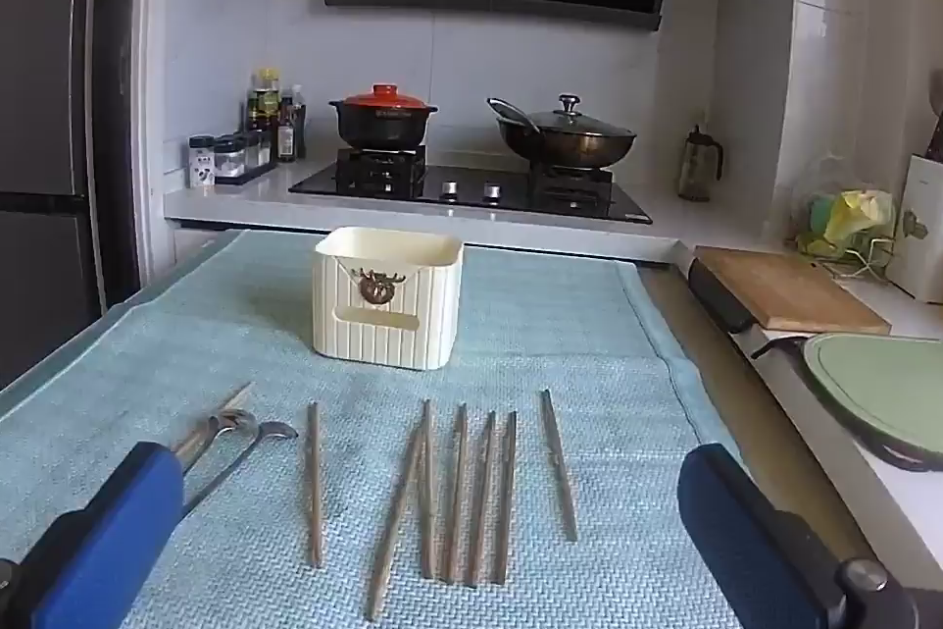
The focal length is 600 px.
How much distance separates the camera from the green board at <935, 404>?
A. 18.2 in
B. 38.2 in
A
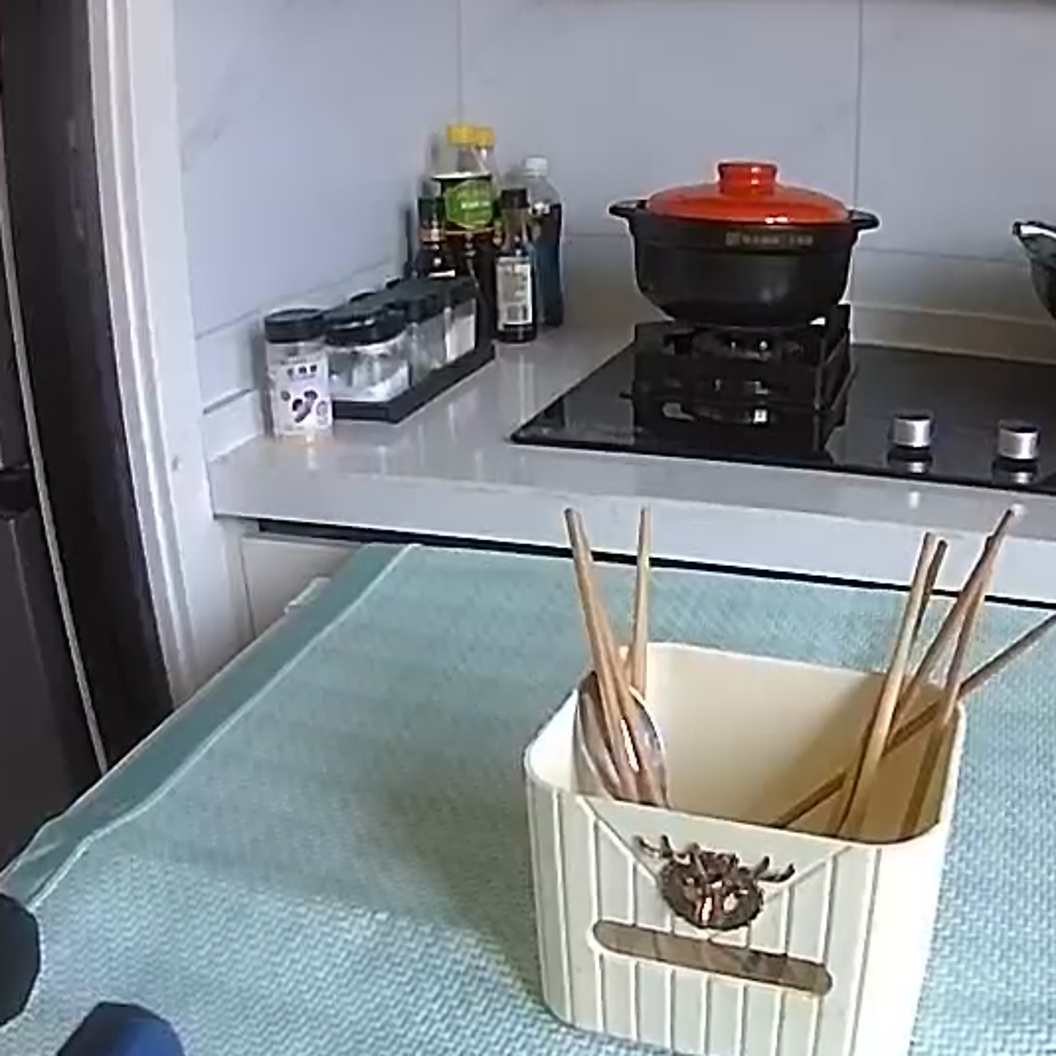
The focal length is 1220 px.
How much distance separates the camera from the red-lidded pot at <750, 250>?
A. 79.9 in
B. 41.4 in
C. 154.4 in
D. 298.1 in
B
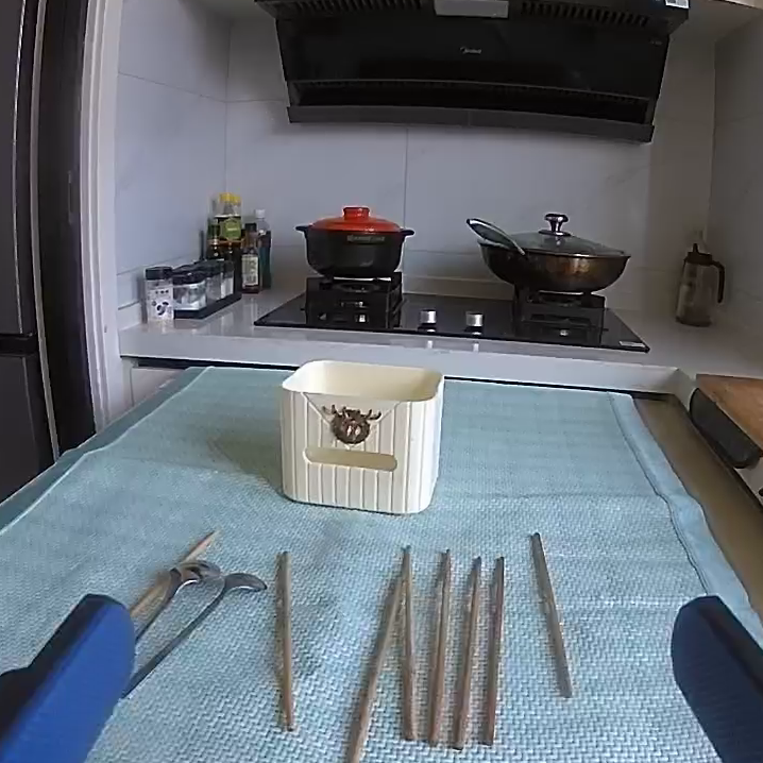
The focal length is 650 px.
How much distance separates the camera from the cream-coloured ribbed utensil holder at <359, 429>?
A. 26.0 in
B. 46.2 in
A
